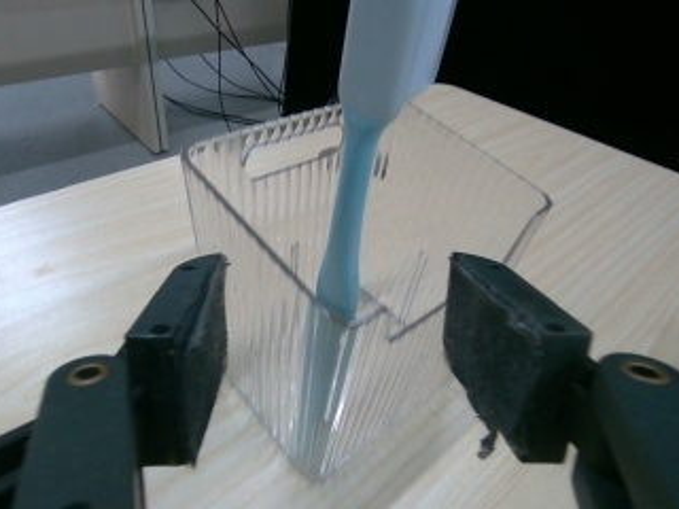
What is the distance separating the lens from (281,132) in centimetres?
18.2

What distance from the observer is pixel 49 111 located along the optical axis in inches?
68.40

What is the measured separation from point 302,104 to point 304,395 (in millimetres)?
1396

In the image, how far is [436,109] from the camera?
50.5 centimetres

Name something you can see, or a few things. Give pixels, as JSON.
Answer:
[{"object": "pale blue toothbrush", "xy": [351, 213]}]

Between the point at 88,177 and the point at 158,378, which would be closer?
the point at 158,378

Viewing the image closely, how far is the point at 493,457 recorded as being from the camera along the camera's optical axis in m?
0.209

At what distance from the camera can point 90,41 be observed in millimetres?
1224

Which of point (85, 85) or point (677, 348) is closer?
point (677, 348)

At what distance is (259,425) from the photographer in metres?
0.204

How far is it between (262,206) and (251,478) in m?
0.113

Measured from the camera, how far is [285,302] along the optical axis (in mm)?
132

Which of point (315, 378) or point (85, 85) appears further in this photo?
point (85, 85)

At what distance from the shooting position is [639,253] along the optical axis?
34.4 centimetres

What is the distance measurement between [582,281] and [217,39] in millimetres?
1443

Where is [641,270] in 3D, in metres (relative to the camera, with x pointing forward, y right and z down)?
(0.330, 0.205, 0.011)

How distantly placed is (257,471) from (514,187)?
155 millimetres

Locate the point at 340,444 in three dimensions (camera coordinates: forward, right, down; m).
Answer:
(0.173, 0.000, 0.071)
